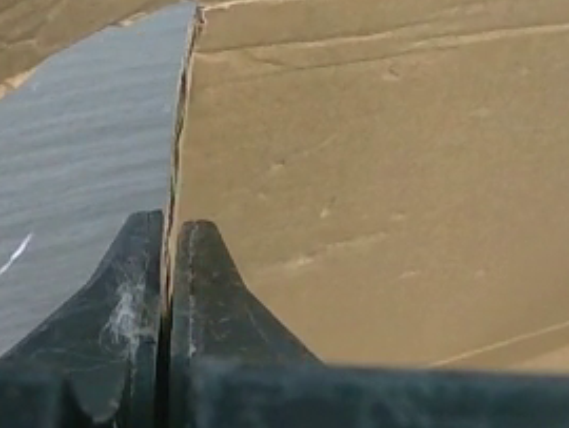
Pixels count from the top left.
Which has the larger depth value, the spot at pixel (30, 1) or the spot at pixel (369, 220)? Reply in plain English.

The spot at pixel (369, 220).

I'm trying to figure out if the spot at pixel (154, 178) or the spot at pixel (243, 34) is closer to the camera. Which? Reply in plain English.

the spot at pixel (243, 34)

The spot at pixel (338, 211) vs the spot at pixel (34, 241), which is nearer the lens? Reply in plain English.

Closer: the spot at pixel (338, 211)

